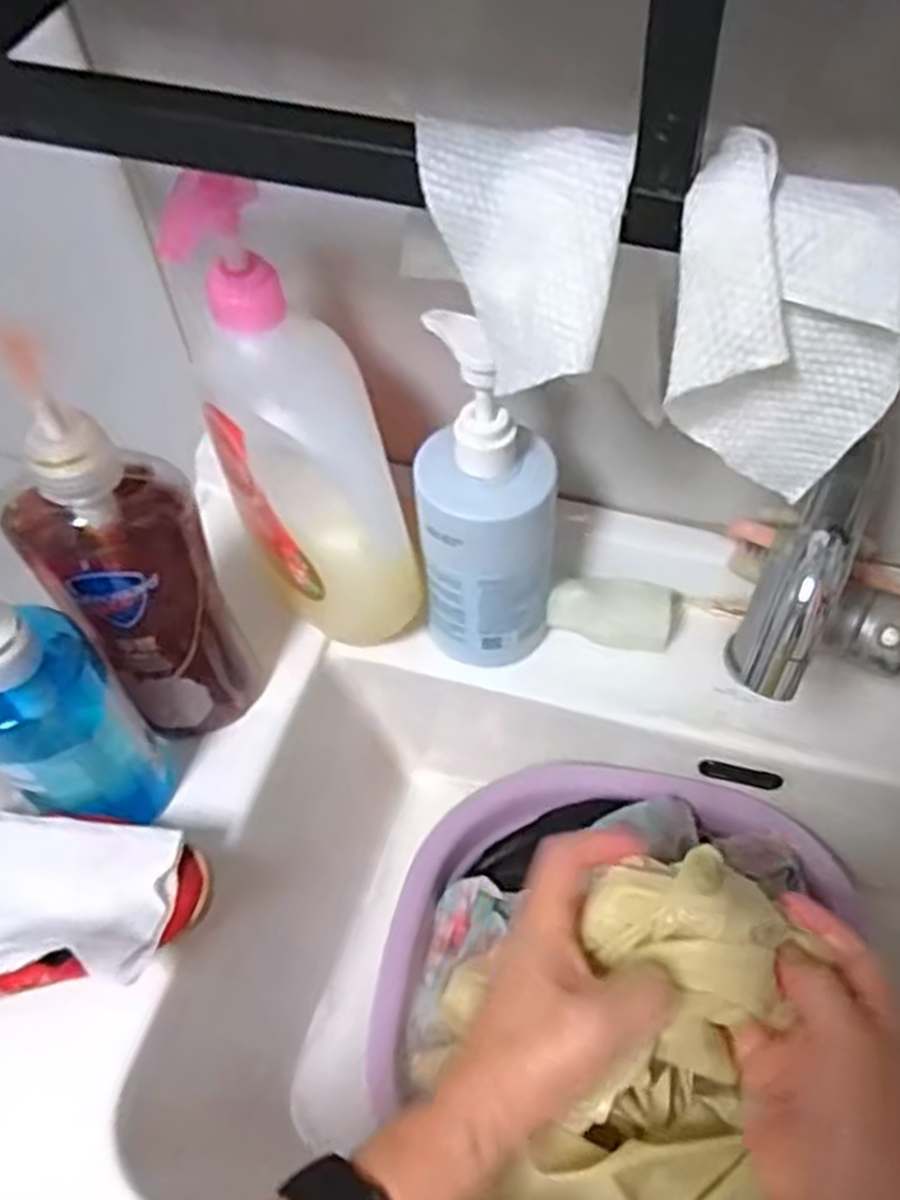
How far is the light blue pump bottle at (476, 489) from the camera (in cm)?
49.3
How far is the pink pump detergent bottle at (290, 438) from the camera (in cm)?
48.6
